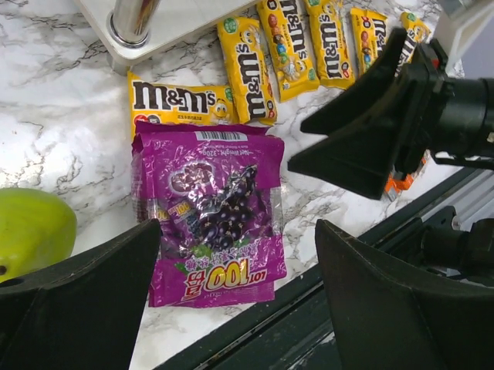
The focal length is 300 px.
Input: Drawing a vertical line through the packet at column 280, row 17, how many of the green fruit at column 38, row 225 and the packet at column 280, row 17 lie strictly to its left in the picture: none or one?
Output: One
Input: Measuring each object's horizontal distance from the right edge of the image, which is closer, the green fruit at column 38, row 225 or the packet at column 280, row 17?
Output: The packet
Input: After turning the picture upside down, would the green fruit at column 38, row 225 end up nearer the bottom edge than the packet at column 280, row 17?
Output: No
